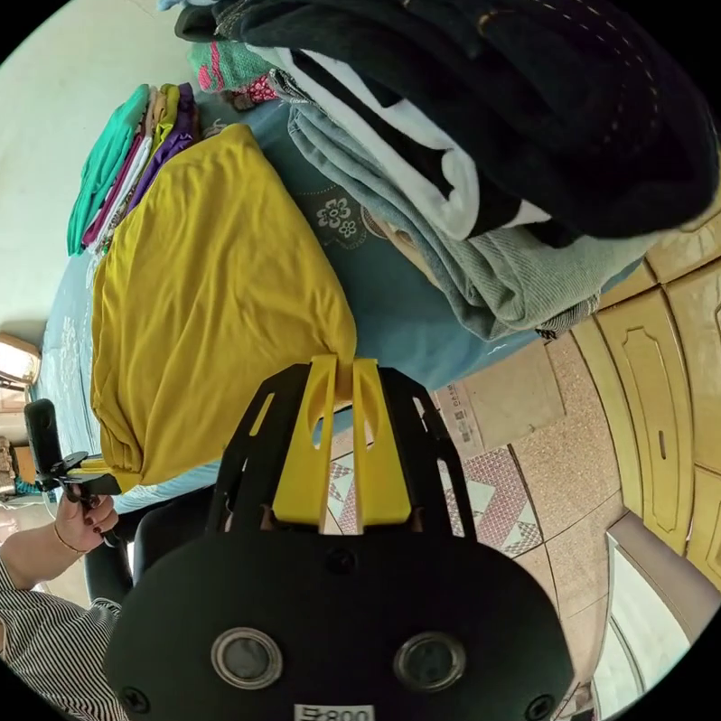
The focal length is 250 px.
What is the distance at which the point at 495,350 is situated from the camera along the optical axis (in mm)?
259

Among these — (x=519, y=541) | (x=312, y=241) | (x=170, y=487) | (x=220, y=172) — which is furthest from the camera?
(x=519, y=541)

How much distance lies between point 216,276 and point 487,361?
32.5 centimetres

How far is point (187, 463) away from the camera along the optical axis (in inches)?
9.76

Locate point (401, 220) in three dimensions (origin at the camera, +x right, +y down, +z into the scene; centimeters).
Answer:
(3.1, -10.1, 16.8)

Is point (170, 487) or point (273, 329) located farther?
point (170, 487)

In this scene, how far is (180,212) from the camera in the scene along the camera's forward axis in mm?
265

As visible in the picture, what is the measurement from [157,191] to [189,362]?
0.964 feet

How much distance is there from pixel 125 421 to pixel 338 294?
1.135 ft

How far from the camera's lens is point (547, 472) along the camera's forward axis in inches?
29.46

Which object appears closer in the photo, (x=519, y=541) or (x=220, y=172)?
(x=220, y=172)

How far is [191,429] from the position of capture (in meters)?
0.245

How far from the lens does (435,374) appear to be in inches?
10.97

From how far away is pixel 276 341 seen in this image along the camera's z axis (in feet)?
0.740

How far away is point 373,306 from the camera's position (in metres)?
0.252

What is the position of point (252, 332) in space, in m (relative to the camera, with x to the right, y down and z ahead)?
(-0.105, -0.028, 0.230)

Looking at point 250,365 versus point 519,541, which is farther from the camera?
point 519,541

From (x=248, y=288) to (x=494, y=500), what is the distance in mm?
1042

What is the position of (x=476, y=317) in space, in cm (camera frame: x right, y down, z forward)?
(7.7, -2.8, 15.8)

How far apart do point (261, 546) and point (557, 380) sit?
1018mm

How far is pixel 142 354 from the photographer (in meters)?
0.256

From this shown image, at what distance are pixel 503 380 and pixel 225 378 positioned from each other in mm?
868

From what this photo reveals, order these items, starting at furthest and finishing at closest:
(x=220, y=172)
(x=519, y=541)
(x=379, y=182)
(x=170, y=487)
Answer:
1. (x=519, y=541)
2. (x=170, y=487)
3. (x=220, y=172)
4. (x=379, y=182)
